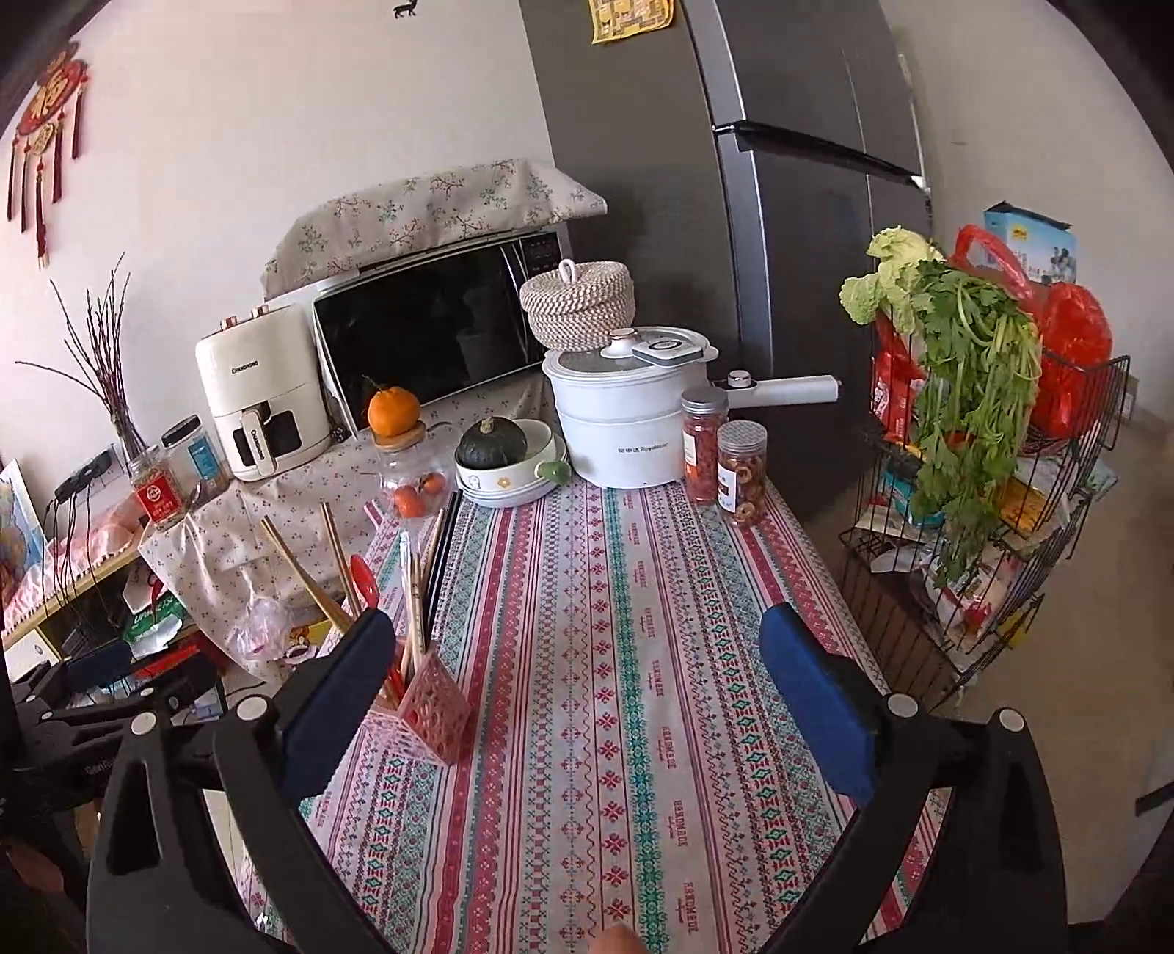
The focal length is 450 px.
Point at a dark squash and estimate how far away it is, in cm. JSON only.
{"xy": [495, 442], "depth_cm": 61.8}
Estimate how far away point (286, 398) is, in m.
0.660
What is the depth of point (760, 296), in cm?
61.9
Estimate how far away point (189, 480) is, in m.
0.615
